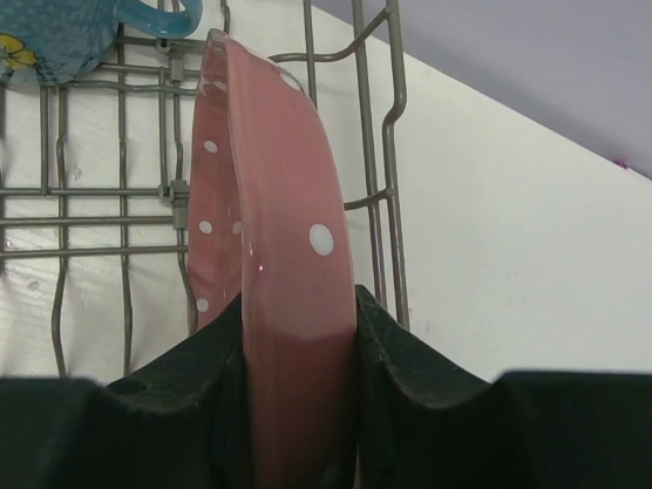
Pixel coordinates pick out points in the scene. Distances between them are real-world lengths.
### Quick check: how far is the spot at (89, 68) from the spot at (88, 120)? Reply in plain English.
roughly 2.7 cm

### Depth to the spot at (291, 42), please. Reply in plain English.
The spot at (291, 42) sits about 31.0 cm away.

### Measure the spot at (87, 86) to the spot at (77, 164), straight line. Reply in plain English.
It comes to 4.1 cm.

### What is the true 3D distance from the spot at (212, 422) to the spot at (171, 85)? Reply in plain English.
Around 25.2 cm.

### Determine whether the spot at (87, 86) is located at a distance greater than 18 cm from the camera. (Y/N)
Y

### What margin of depth does the spot at (77, 164) have over the spot at (212, 422)? Reply in plain English.
Something like 19.5 cm.

